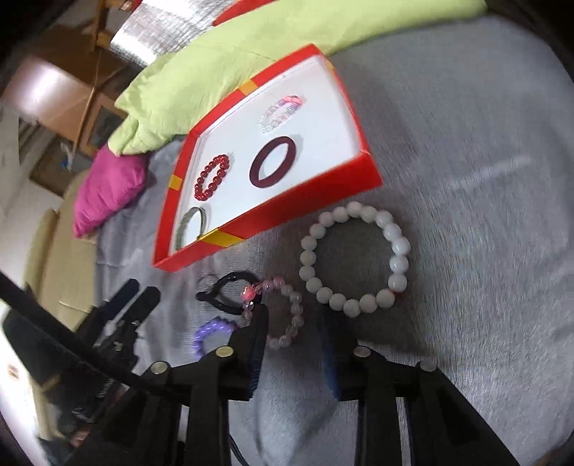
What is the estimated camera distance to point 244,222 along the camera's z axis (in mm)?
153

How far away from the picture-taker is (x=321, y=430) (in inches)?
3.90

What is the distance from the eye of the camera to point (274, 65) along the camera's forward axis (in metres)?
0.235

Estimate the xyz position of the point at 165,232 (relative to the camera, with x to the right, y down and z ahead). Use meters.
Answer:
(-0.169, -0.027, 0.263)

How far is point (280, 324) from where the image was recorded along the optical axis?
13.6cm

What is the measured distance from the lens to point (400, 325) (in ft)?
0.313

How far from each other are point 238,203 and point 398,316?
6.45 inches

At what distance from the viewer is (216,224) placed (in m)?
0.211

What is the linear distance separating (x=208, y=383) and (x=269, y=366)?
0.078 m

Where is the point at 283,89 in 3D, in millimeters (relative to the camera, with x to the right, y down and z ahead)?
(-9, -215, 232)

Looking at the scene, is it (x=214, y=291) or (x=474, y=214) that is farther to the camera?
(x=214, y=291)

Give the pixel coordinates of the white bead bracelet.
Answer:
(355, 264)

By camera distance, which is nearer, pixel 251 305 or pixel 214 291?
pixel 251 305

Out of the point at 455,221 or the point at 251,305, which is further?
the point at 251,305

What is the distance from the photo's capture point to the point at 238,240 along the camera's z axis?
0.180m

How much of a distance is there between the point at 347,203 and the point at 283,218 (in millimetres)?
46

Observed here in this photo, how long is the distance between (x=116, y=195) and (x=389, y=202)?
66.1 centimetres

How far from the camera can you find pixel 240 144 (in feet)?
0.779
